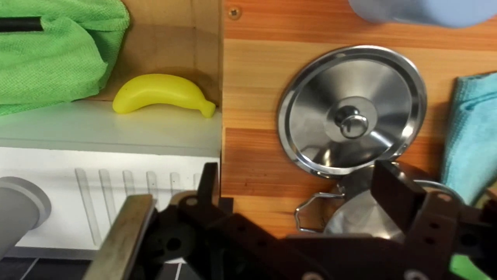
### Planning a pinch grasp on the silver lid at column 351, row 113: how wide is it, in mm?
About 99 mm.

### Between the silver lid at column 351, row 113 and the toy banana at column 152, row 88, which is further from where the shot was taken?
The toy banana.

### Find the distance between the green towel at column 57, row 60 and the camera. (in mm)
About 228 mm.

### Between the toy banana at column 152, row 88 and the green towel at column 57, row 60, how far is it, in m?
About 0.078 m.

